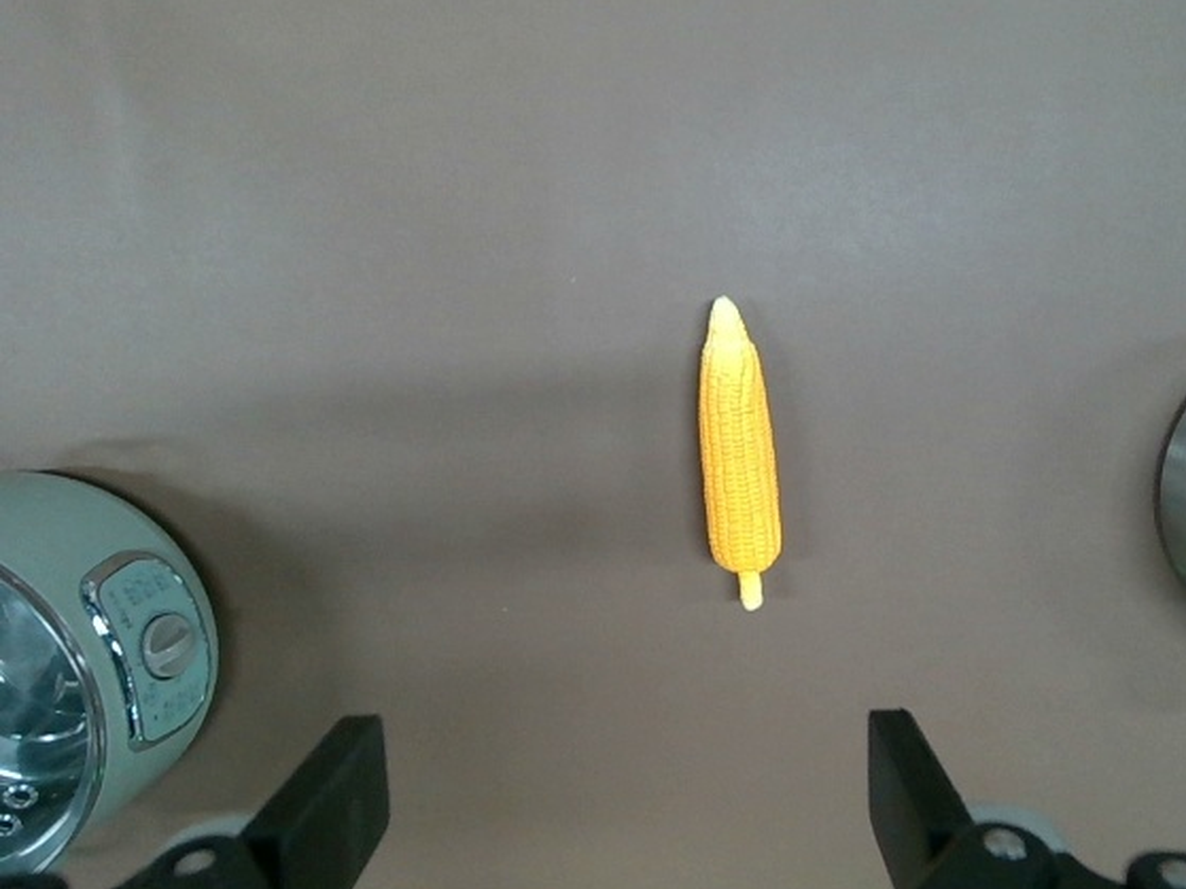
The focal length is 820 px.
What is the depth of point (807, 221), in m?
0.541
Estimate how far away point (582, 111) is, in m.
0.528
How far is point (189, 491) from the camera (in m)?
0.579
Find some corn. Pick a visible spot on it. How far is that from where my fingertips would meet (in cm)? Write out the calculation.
Where the fingertips would meet: pixel (630, 722), depth ≈ 16.4 cm
Corn: pixel (743, 516), depth ≈ 53.6 cm
Ahead = object depth - fingertip depth = 53.6 - 16.4 = 37.2 cm
Right of the fingertips ≈ 4.9 cm
Down from the fingertips ≈ 0.1 cm
Straight-line distance = √(ahead² + right² + down²) = √(37.2² + 4.9² + 0.1²) = 37.5 cm
